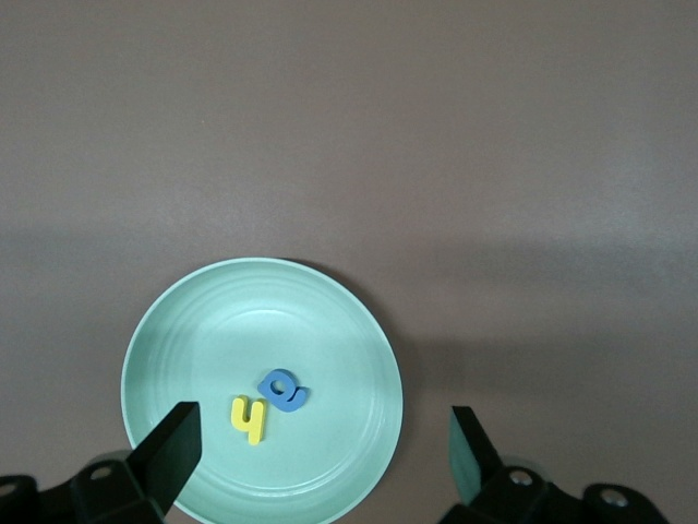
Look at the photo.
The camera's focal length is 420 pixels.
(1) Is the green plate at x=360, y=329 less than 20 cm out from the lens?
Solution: no
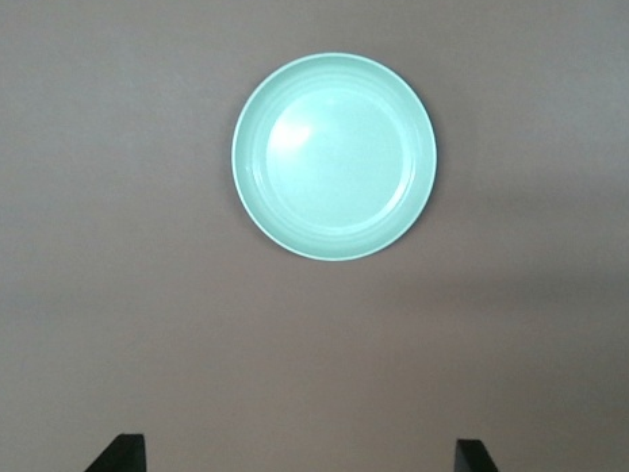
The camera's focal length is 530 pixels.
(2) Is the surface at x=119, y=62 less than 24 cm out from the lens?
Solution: no
